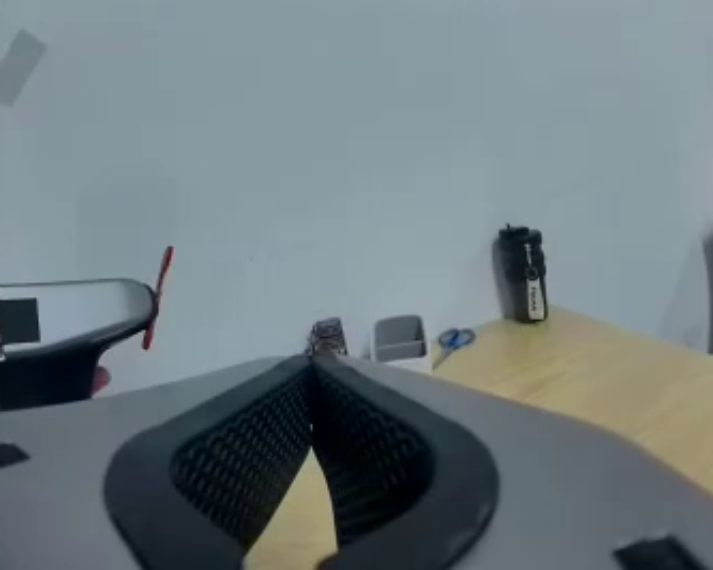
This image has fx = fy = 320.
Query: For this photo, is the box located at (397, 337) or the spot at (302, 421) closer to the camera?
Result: the spot at (302, 421)
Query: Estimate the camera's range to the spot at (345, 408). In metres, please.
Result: 0.099 metres
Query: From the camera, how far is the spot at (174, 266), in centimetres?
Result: 60.9 centimetres
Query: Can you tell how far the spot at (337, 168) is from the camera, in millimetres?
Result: 608 millimetres
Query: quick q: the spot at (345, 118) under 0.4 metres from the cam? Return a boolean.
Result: false
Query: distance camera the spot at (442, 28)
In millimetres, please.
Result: 572 millimetres
